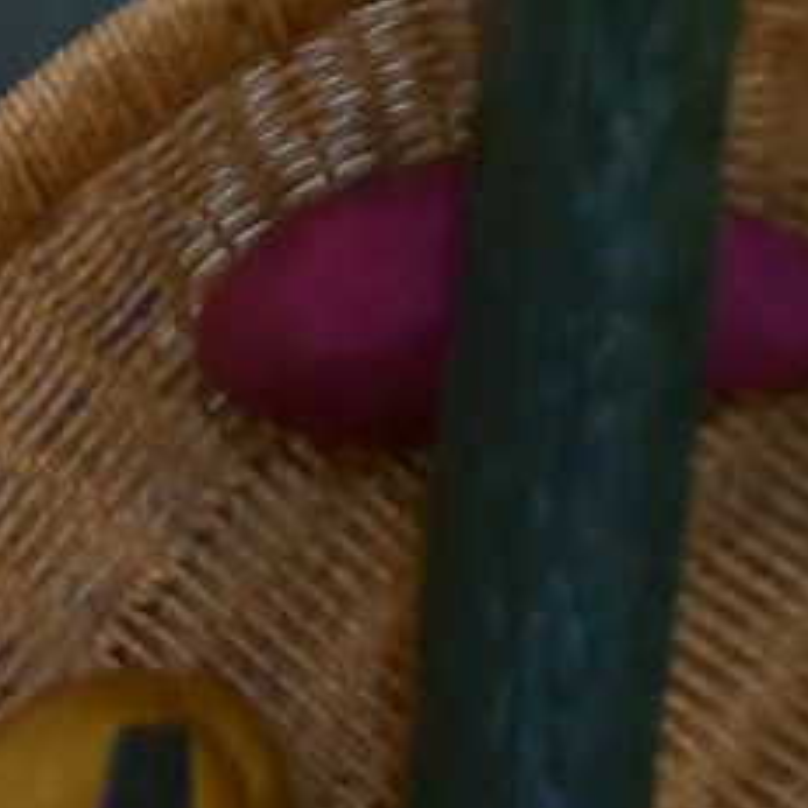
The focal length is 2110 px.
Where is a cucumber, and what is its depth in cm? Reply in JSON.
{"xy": [596, 197], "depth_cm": 30.9}
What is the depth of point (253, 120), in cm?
38.8
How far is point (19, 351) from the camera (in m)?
0.388
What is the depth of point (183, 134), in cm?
38.5
